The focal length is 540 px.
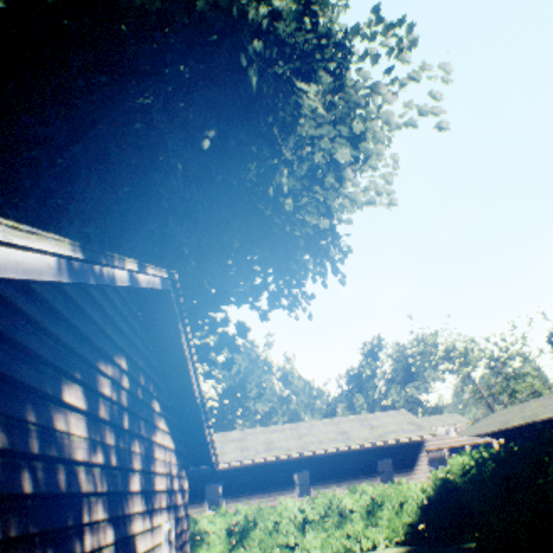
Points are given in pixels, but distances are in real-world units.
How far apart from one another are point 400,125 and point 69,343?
45.4 ft

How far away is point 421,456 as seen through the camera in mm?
31597

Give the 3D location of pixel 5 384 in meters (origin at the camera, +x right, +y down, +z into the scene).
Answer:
(-1.64, 0.67, 3.52)

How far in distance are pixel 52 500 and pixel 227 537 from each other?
18.8 metres

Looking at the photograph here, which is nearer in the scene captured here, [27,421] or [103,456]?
[27,421]

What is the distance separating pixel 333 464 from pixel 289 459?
2.60 m

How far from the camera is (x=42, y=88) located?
10.9 metres

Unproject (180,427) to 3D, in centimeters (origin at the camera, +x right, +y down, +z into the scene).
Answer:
(-182, 300, 1083)

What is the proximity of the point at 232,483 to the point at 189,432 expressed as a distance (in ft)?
71.5

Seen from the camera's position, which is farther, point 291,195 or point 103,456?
point 291,195

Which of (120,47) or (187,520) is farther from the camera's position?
(120,47)

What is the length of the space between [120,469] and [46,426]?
2.20 m

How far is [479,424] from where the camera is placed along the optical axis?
47.0 m

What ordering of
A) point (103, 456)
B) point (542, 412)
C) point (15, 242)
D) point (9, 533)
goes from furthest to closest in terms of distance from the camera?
point (542, 412), point (103, 456), point (9, 533), point (15, 242)

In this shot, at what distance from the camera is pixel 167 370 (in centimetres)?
920

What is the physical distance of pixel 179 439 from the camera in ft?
34.9

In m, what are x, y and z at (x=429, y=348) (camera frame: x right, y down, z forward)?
(22.57, 10.61, 76.08)

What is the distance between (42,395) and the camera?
4084 millimetres

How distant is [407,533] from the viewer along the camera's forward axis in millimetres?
21510

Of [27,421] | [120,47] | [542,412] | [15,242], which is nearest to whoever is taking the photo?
[15,242]

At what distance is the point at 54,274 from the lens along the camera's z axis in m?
2.98

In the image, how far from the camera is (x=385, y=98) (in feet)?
54.9

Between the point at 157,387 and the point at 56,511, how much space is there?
15.3 ft
